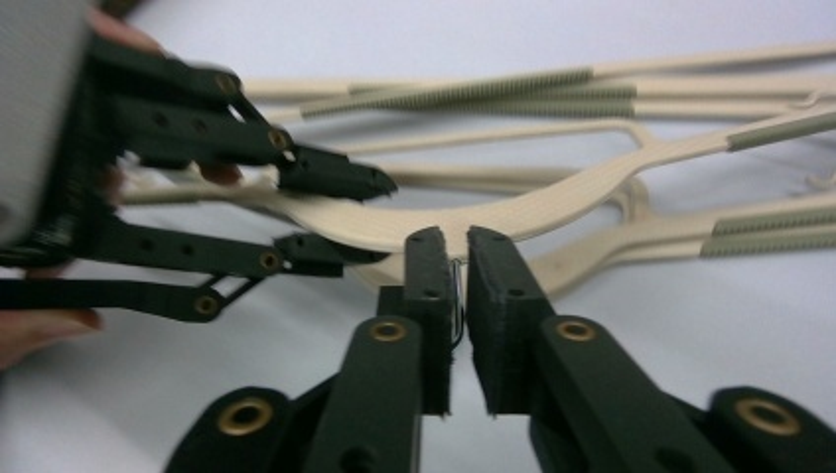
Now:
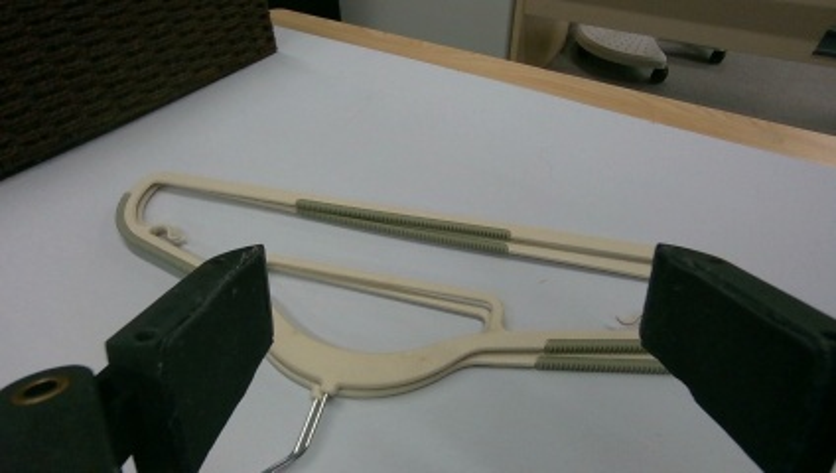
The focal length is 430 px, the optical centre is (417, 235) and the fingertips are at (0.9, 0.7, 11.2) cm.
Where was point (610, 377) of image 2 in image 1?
[802, 257]
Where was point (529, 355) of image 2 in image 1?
[691, 243]
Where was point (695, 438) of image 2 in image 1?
out of view
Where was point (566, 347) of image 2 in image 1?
[743, 227]
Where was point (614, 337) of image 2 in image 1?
[806, 208]
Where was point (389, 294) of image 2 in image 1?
[493, 189]
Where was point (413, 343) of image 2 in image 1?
[540, 249]
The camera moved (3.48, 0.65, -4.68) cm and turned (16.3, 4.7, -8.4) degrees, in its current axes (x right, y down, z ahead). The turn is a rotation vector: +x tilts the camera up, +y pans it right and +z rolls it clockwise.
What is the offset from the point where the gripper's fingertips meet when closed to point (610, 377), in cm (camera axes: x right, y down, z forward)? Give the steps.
Same point in image 1: (802, 257)
Lens distortion: small
Without the rotation = (802, 257) rotated by (-16.3, -4.7, 8.4) degrees = (752, 434)
Disparity in x = 752 - 610 = 142 px
Pixels from centre = 752 - 417 = 335 px
Depth = (focal length · move right - pixels from centre · move ahead) / disparity = (430 · 3.48 - 335 · (-4.68)) / 142 = (1496.4 - (-1567.8)) / 142 = 3064.2 / 142 = 21.6 cm
Right of the camera = (x - centre x) · depth / focal length = (610 - 417) · 21.6 / 430 = 9.7 cm
Down from the camera = (y - centre y) · depth / focal length = (377 - 235) · 21.6 / 430 = 7.1 cm
From the fingertips = (right, down, depth) - fingertips = (9.7, 7.1, 21.6) - (0.9, 0.7, 11.2) = (8.8, 6.4, 10.4) cm
Between the fingers? no
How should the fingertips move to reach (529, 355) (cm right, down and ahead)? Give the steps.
Same point in image 1: (691, 243)
Lens distortion: small
Without the rotation = (691, 243) rotated by (-16.3, -4.7, 8.4) degrees = (645, 405)
Disparity in x = 645 - 529 = 116 px
Pixels from centre = 645 - 417 = 228 px
Depth = (focal length · move right - pixels from centre · move ahead) / disparity = (430 · 3.48 - 228 · (-4.68)) / 116 = (1496.4 - (-1067.04)) / 116 = 2563.44 / 116 = 22.1 cm
Right of the camera = (x - centre x) · depth / focal length = (529 - 417) · 22.1 / 430 = 5.8 cm
Down from the camera = (y - centre y) · depth / focal length = (355 - 235) · 22.1 / 430 = 6.2 cm
From the fingertips = (right, down, depth) - fingertips = (5.8, 6.2, 22.1) - (0.9, 0.7, 11.2) = (4.9, 5.5, 10.9) cm
Between the fingers? no
